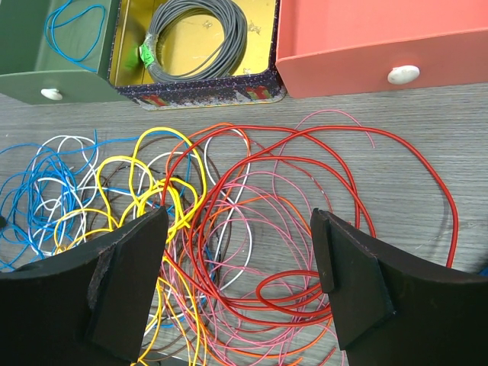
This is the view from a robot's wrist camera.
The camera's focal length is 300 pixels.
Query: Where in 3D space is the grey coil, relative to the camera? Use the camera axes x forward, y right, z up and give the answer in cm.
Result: (29.7, -0.7, 14.3)
